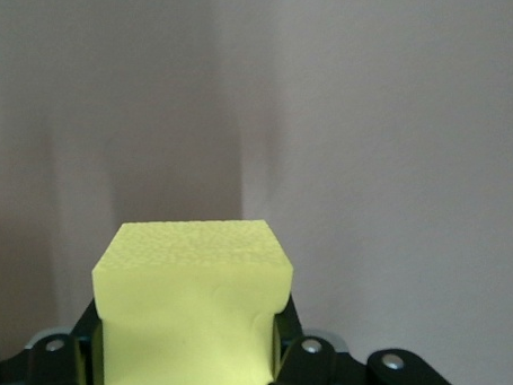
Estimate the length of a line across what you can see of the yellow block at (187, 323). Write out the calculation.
Actual size ≈ 5.4 cm
Endpoints: (102, 323), (277, 323)
Size in pixels = 277 - 102 = 175 px
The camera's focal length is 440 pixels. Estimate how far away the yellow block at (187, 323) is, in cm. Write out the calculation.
Distance from the camera = focal length × actual size / size in pixels = 440 × 5.4 / 175 = 13.6 cm
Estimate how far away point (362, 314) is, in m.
0.24
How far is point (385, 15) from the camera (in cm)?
21.9
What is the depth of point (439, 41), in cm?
21.9
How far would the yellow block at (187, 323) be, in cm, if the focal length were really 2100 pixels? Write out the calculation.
Distance from the camera = focal length × actual size / size in pixels = 2100 × 5.4 / 175 = 64.8 cm
